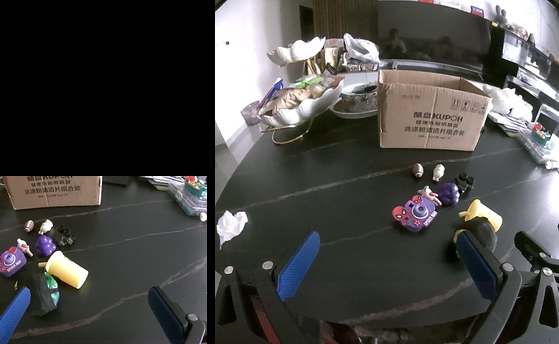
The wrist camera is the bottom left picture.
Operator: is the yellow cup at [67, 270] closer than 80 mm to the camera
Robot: No
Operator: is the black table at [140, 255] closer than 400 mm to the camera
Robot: Yes
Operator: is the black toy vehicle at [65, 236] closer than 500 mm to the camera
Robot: Yes
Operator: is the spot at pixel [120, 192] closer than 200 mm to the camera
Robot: No
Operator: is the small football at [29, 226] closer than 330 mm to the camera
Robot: Yes
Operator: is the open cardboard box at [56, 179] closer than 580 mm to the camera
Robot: Yes
